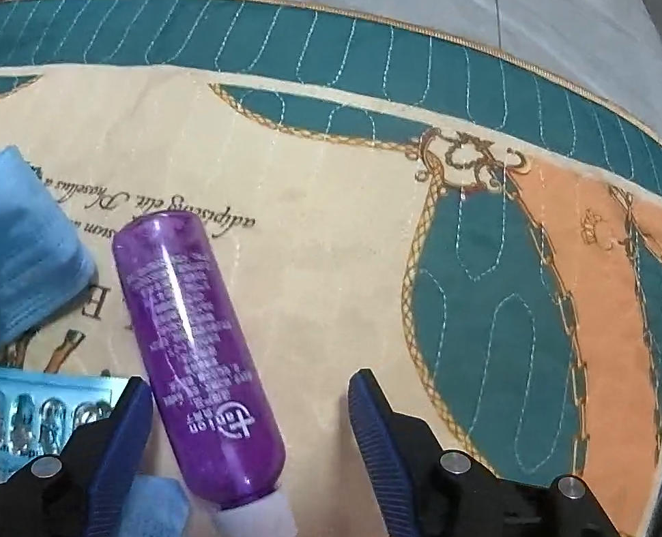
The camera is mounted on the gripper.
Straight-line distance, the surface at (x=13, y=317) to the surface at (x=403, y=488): 5 in.
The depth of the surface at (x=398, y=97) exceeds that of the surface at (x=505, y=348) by 1 in.
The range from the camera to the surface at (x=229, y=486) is 4 in.
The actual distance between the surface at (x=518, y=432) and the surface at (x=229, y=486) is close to 4 in.
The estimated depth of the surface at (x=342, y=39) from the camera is 7 in.
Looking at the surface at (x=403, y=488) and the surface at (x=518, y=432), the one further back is the surface at (x=518, y=432).
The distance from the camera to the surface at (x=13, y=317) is 5 in.
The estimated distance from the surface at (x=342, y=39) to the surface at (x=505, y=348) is 6 in.
